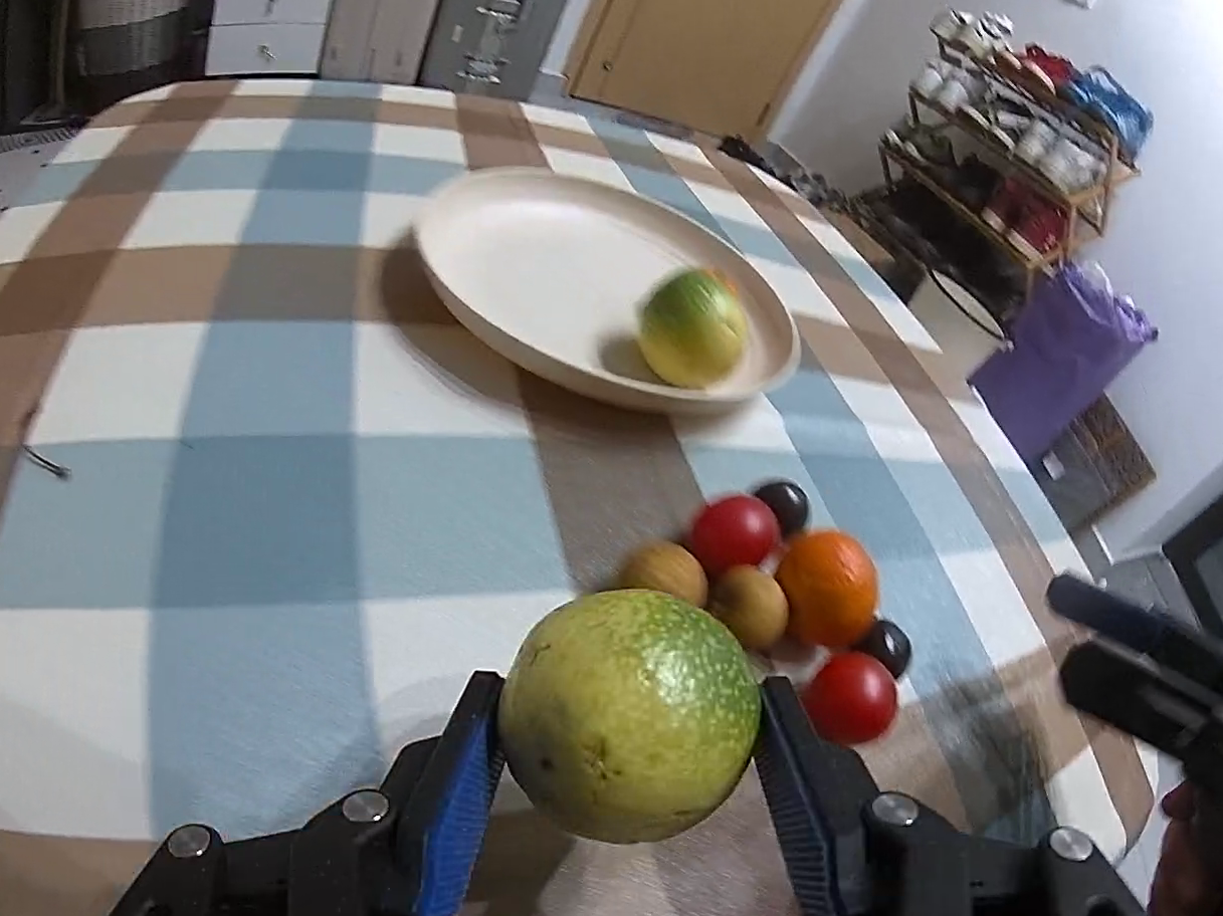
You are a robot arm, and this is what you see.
### Based on this photo, what's the distance between the white plate seen at [549, 264] and the large green speckled fruit seen at [627, 722], in metres? Leave out the unit.
0.266

### How wide do my fingers need to spread to hold the large green speckled fruit seen at [627, 722], in metres? Leave out the unit.
0.044

### From where this photo was taken, how far away is the large green speckled fruit seen at [627, 722], in metres? Leave out the unit.
0.093

### Please report the distance between the lens and the white plate. Measure in metres. Leave out the unit.
0.297

